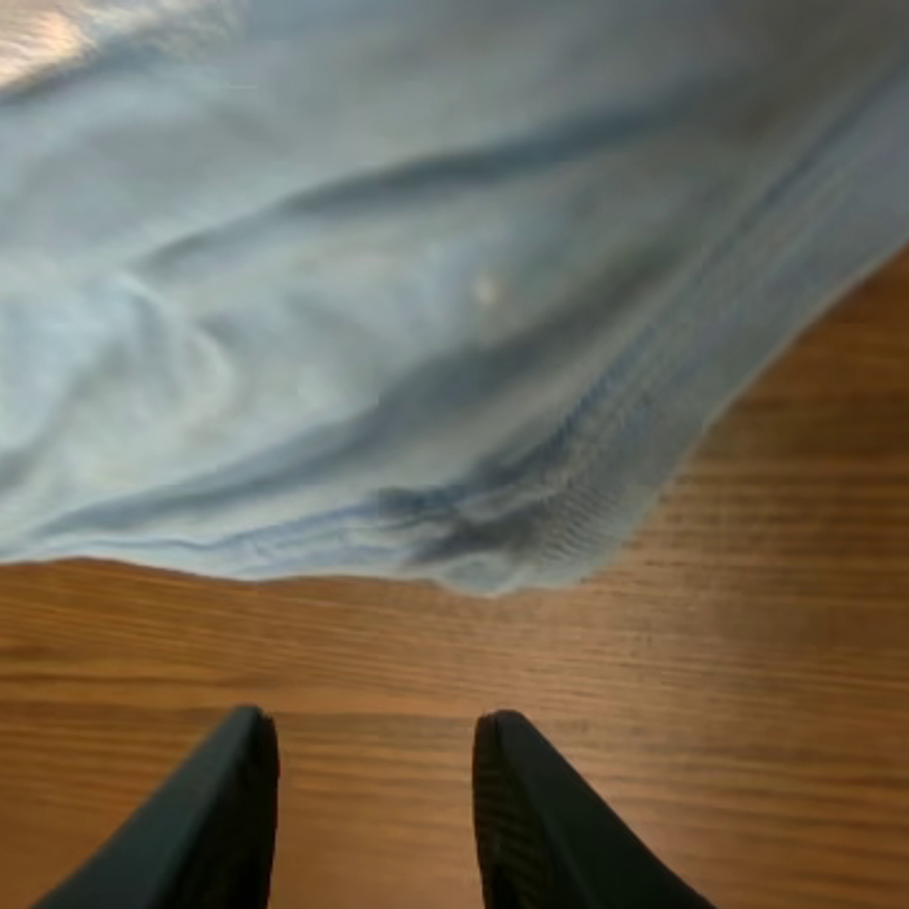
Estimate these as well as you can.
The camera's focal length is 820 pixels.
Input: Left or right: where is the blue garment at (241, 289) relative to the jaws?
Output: left
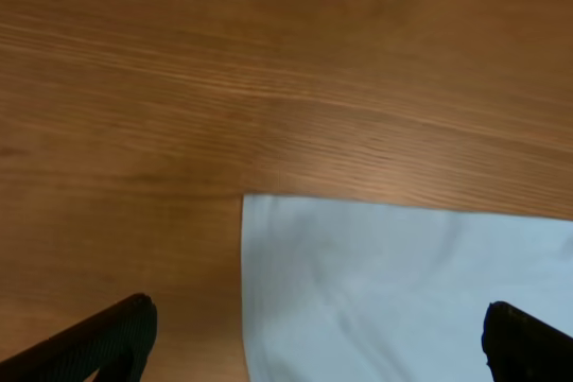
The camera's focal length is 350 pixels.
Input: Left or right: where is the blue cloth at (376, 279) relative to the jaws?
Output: right
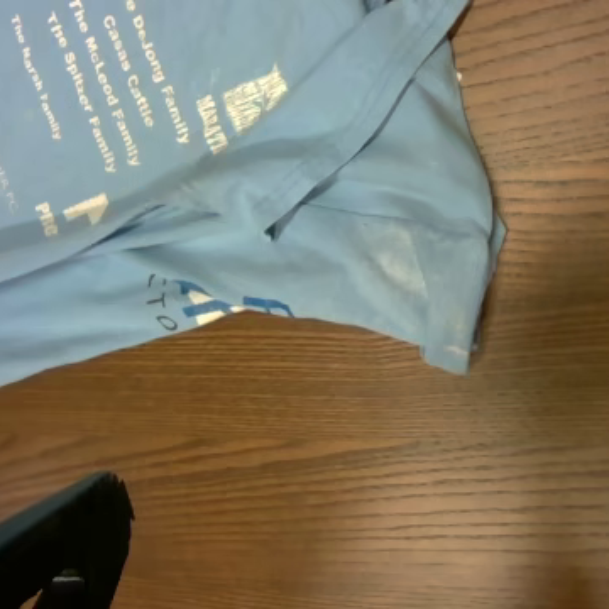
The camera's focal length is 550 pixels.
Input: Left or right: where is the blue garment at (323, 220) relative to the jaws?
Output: left
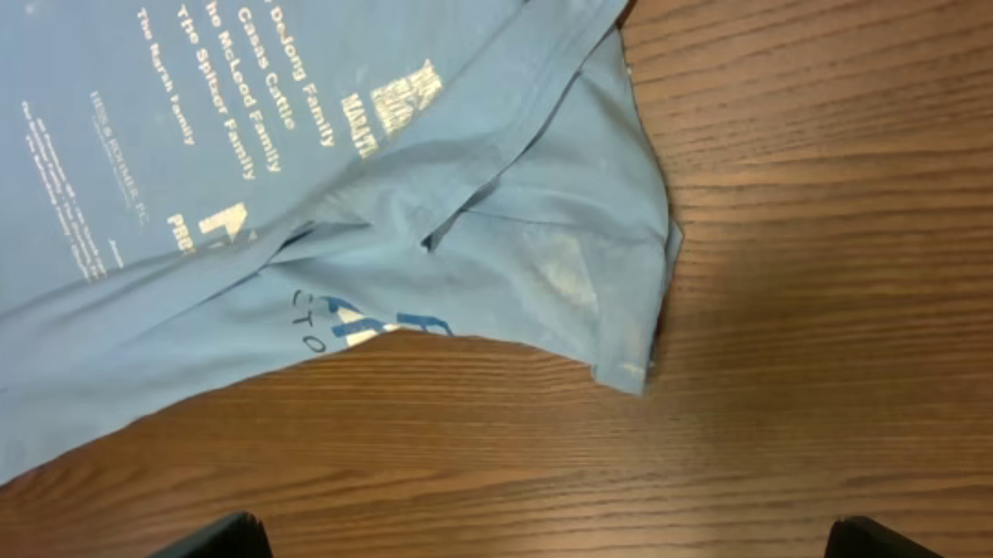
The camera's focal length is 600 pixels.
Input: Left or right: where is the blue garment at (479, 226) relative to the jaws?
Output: left
